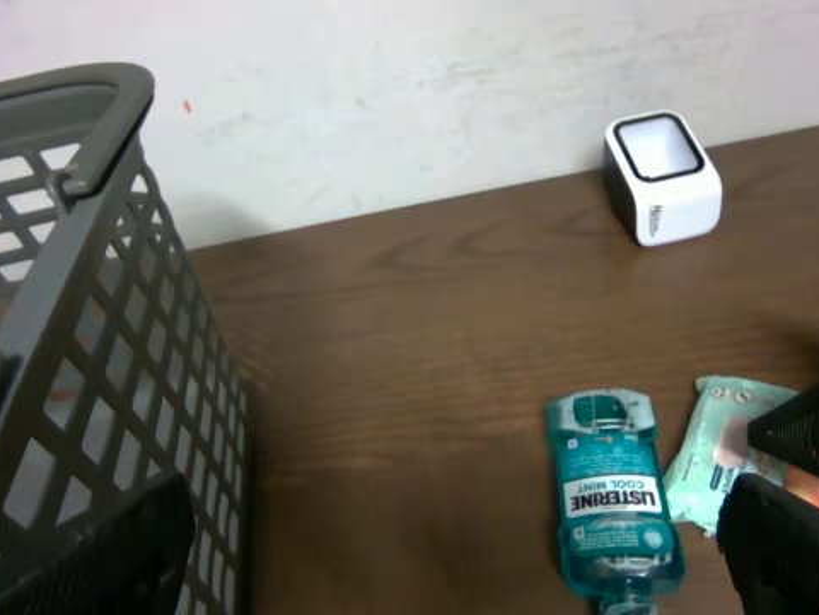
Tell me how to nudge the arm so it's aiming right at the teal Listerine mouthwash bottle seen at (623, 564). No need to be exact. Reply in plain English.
98 millimeters to the right and 197 millimeters down in the end effector's frame.
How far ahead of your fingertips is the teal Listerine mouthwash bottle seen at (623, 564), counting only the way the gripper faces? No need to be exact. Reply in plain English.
147 millimeters.
